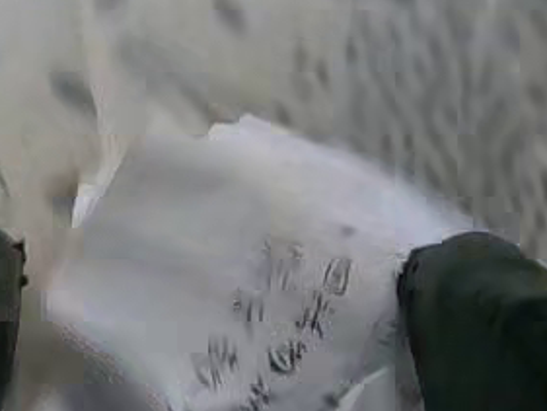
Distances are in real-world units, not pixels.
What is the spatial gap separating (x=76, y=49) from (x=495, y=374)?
0.071 meters

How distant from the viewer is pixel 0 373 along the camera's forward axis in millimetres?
89

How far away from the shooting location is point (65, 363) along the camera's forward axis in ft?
0.316

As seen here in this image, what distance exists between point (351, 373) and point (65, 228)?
0.040 meters

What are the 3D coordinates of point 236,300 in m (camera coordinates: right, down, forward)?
(-0.005, 0.012, 0.097)

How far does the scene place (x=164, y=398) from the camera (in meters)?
0.087

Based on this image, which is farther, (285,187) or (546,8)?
(546,8)

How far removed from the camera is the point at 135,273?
9.8 centimetres

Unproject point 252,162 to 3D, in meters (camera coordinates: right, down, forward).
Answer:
(-0.003, -0.006, 0.115)

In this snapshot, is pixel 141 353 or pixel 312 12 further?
pixel 312 12

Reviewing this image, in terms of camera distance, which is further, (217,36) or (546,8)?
(546,8)

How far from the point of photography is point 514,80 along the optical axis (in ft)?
0.531

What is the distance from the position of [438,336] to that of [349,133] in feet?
0.159

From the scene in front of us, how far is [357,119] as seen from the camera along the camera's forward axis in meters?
0.136

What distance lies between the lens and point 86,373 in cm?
9.5

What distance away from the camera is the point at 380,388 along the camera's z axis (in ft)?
0.321

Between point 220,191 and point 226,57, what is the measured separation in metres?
0.028

